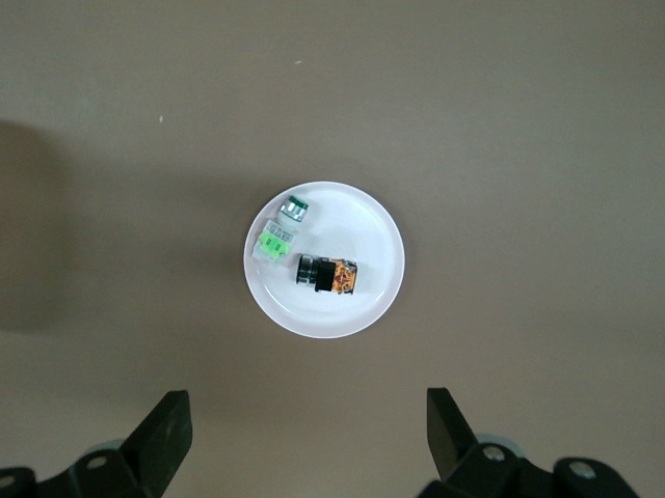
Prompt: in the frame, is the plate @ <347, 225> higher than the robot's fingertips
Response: Yes.

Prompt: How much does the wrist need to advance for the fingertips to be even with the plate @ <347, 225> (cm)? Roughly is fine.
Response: That'd be 31cm.

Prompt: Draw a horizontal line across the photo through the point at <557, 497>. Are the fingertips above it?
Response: Yes.

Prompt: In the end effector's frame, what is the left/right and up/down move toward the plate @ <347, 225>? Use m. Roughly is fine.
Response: The gripper should go 0.03m to the right and 0.05m up.

